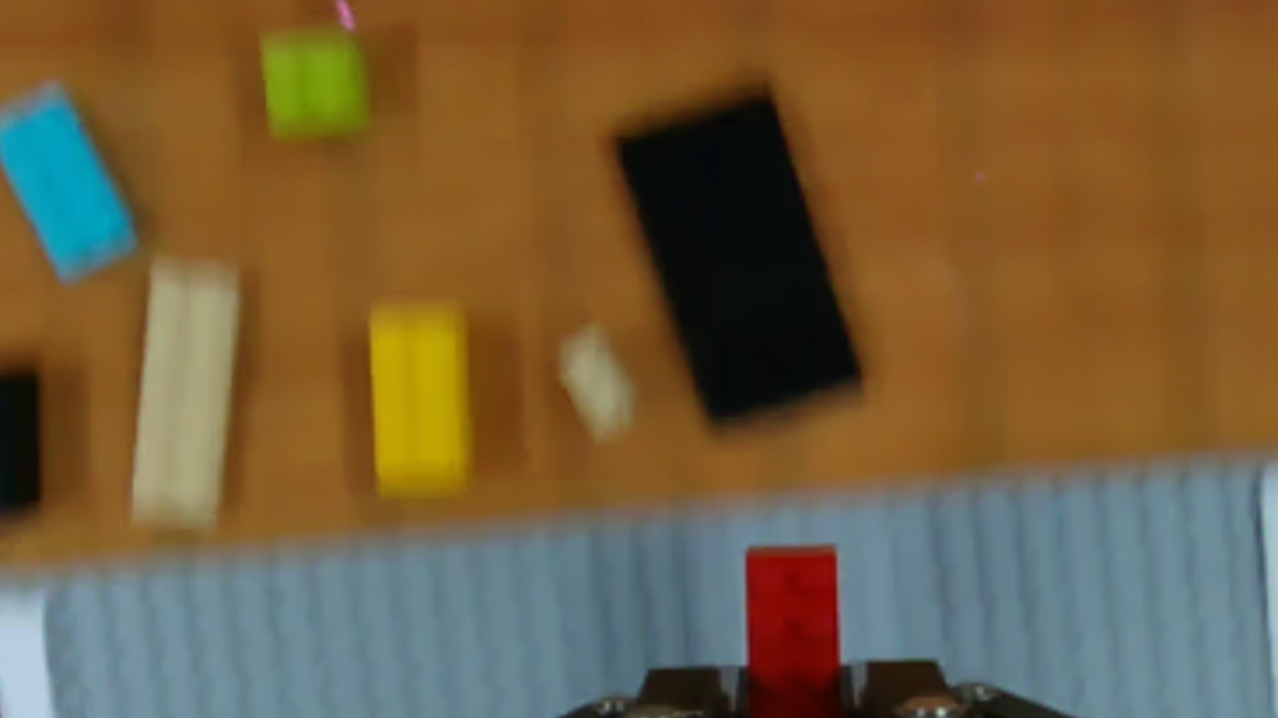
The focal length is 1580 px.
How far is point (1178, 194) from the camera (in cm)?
30.4
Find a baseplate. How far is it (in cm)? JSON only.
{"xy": [274, 667], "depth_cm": 31.1}
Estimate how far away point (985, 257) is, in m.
0.306
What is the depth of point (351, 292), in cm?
30.9
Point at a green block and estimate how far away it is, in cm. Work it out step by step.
Pixel: (313, 57)
Edge pixels: (309, 33), (320, 134)
Span in the image = √((320 − 309)² + (134 − 33)²) = 102 px
Actual span ≈ 1.9 cm
Distance from the camera = focal length × actual span / span in the image = 1580 × 1.9 / 102 = 29.4 cm
